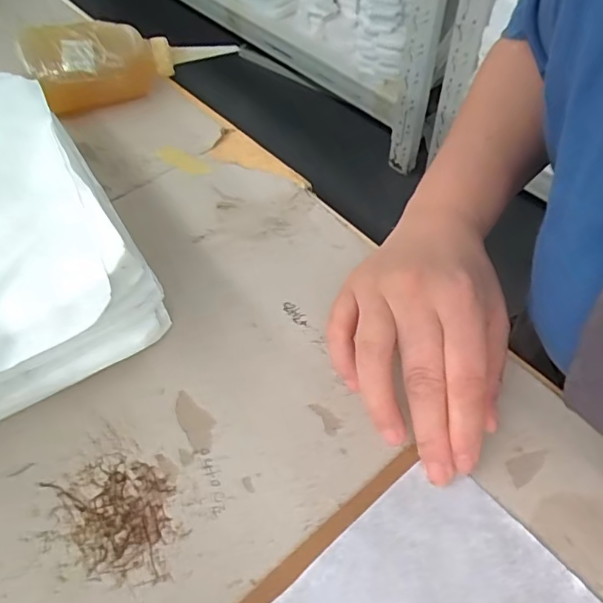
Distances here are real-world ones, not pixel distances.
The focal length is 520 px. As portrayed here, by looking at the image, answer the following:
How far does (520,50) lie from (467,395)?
0.257 m

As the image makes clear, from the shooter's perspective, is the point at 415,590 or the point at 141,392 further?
the point at 141,392

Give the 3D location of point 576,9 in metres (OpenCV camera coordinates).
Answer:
(0.129, -0.137, 0.242)

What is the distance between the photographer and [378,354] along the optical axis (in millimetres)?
246

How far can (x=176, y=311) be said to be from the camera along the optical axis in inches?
12.66

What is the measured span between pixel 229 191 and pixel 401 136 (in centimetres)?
121.8

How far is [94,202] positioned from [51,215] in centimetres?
2.6

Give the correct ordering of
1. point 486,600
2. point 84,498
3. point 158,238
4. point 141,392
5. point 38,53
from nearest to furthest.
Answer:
point 486,600
point 84,498
point 141,392
point 158,238
point 38,53

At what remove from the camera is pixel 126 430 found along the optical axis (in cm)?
28.1

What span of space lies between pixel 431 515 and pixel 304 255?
178 mm

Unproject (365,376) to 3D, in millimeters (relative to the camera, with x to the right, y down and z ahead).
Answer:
(31, 36, 246)

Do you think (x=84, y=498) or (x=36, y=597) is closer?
(x=36, y=597)

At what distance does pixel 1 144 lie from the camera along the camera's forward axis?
317 millimetres

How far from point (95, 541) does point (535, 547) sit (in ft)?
0.679

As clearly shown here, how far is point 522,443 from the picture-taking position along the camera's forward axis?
0.267m

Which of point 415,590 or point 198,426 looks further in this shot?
point 198,426

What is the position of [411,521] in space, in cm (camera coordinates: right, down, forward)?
(5.3, 10.6, 24.7)

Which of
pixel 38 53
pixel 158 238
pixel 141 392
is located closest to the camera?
pixel 141 392

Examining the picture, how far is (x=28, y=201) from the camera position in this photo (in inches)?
11.38

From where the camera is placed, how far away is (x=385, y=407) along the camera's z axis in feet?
0.816

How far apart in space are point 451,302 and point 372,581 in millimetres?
133

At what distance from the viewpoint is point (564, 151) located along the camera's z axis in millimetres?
249

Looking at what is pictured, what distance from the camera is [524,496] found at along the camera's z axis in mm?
252
